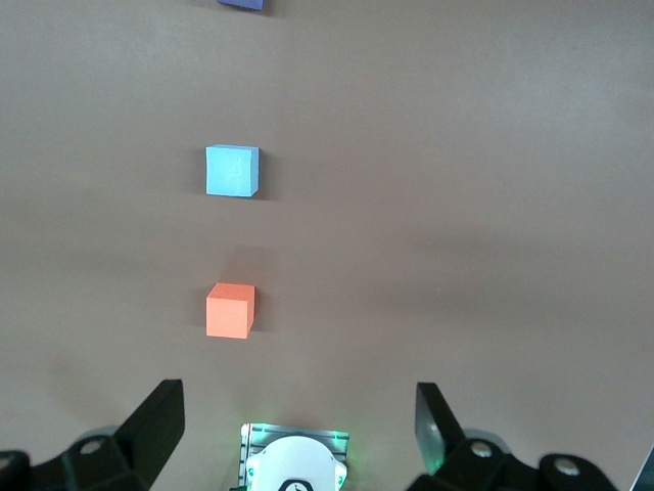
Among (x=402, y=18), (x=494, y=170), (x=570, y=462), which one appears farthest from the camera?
(x=494, y=170)

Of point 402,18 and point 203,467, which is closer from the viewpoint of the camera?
point 402,18

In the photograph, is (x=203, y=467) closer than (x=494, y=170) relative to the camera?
No

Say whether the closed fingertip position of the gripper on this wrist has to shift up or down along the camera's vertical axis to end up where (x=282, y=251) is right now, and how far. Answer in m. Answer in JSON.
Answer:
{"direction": "up", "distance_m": 0.054}

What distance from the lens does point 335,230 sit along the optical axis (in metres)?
0.602

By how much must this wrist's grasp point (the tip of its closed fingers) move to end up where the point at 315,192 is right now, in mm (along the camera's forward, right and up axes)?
(420, -10, 140)

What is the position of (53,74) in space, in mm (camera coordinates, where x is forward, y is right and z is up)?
(531, -374, 234)

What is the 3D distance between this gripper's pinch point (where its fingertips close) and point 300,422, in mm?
604

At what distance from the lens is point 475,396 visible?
0.694 meters

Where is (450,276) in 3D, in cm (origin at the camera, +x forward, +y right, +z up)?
(62.5, 19.0, -4.7)

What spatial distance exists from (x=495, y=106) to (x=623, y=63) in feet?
0.585

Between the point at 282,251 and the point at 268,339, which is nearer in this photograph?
the point at 282,251

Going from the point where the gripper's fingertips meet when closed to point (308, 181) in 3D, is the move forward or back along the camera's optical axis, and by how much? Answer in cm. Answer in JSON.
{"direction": "forward", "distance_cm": 41.5}

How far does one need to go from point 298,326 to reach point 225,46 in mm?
427

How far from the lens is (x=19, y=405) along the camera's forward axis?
0.690m

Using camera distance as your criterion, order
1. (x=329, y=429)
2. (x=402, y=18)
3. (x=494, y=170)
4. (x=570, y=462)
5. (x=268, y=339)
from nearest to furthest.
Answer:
(x=570, y=462)
(x=402, y=18)
(x=494, y=170)
(x=268, y=339)
(x=329, y=429)

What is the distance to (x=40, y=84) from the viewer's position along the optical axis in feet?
1.754

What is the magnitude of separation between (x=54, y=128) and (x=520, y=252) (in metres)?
0.710

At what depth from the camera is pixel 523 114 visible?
55.2 cm

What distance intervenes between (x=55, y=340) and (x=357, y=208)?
545mm

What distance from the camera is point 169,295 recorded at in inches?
24.84

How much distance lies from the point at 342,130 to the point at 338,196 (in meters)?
0.095

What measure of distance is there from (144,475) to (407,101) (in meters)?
0.532

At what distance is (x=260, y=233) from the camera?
0.602 m

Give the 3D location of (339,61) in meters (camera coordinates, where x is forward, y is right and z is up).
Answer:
(0.530, 0.014, 0.249)

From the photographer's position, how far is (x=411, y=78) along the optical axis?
1.763 feet

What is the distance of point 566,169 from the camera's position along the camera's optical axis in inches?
22.67
